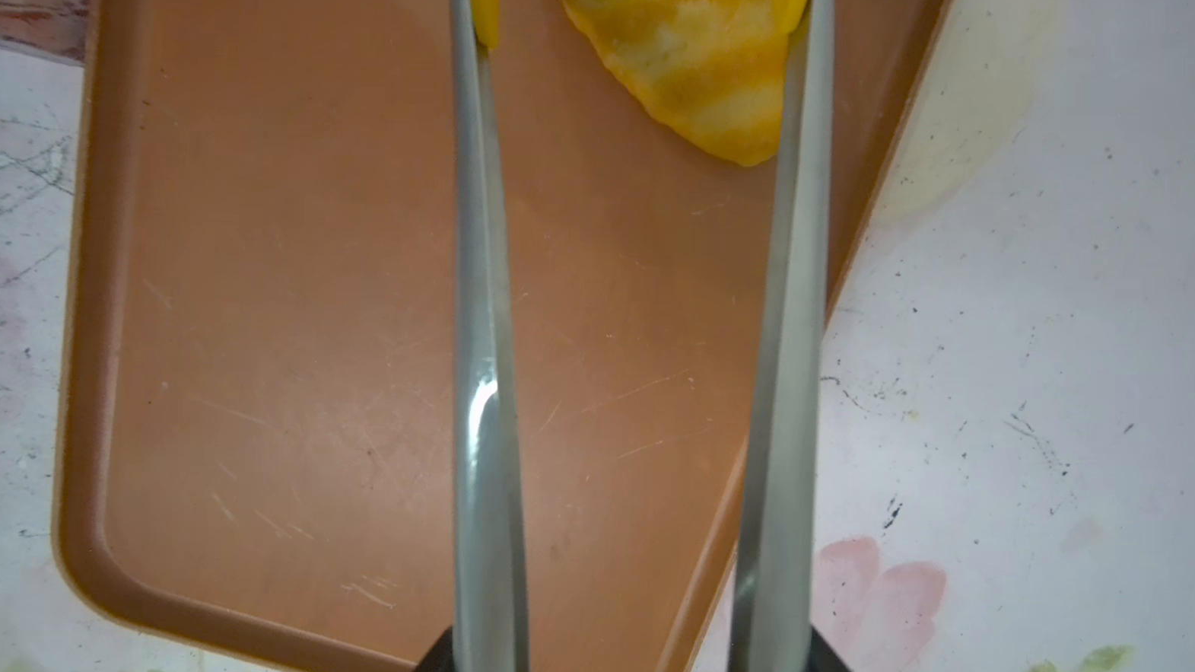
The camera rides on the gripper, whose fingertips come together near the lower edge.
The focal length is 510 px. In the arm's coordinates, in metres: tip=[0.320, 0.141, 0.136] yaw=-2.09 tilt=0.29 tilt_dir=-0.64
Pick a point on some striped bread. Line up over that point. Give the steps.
Striped bread: at (680, 30)
Where the gripper would land: (614, 435)
Error right in the image ≈ 0.017 m
Error up in the image ≈ 0.129 m
Image right, in the arm's axes = (cos(yaw), sin(yaw)) = (cos(-2.09), sin(-2.09)) = (-0.496, -0.868)
Image up, in the arm's axes = (-sin(yaw), cos(yaw)) = (0.868, -0.496)
Move = error right · image right + error up · image up = 0.017 · (-0.496, -0.868) + 0.129 · (0.868, -0.496) = (0.104, -0.079) m
New position = tip + move = (0.320, 0.141) + (0.104, -0.079) = (0.424, 0.062) m
Distance to move = √(0.104² + (-0.079)²) = 0.131 m
Already lined up (within 0.02 m)? 0.131 ≥ 0.02, so no
